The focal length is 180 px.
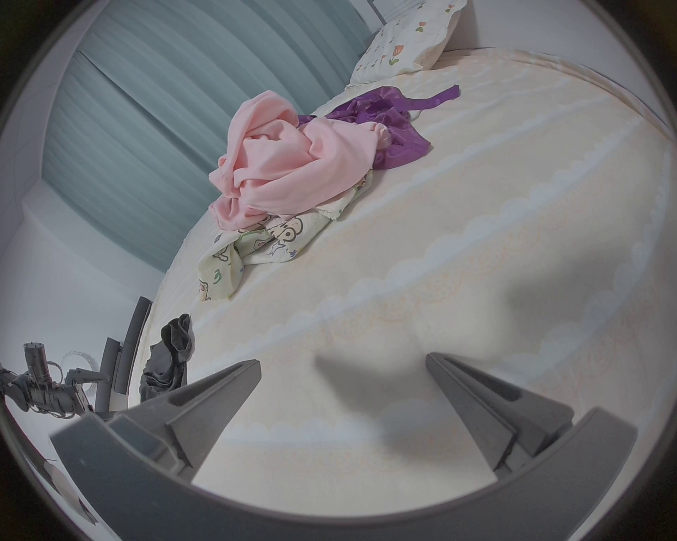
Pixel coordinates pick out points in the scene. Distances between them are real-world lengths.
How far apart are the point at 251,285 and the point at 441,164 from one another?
0.779 ft

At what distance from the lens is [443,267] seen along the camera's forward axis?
9.9 cm

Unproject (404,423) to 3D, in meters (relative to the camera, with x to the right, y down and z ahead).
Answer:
(0.032, 0.074, 0.070)

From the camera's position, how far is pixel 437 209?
0.119m

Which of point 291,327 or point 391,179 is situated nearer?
point 291,327

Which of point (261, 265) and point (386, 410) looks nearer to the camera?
point (386, 410)

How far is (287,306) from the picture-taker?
0.510 ft

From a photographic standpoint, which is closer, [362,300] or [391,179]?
[362,300]

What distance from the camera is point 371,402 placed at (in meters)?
0.084

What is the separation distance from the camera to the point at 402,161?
163 mm

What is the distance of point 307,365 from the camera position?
11.5 cm

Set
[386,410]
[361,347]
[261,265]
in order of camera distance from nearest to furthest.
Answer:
[386,410] → [361,347] → [261,265]

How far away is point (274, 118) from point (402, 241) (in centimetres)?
16.8

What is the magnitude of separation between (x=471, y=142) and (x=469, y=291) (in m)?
0.154

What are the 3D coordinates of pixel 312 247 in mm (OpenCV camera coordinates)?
(-25, -22, 175)

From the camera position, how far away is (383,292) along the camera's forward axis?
0.113 metres

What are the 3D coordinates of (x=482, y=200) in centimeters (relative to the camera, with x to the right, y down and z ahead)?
(9.9, -4.8, 10.1)

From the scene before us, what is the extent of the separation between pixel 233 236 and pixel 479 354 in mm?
233

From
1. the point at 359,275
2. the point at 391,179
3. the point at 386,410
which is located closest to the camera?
the point at 386,410

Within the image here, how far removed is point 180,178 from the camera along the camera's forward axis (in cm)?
116.8

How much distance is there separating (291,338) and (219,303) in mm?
175

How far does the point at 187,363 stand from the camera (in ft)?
0.732

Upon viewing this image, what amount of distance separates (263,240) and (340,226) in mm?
103
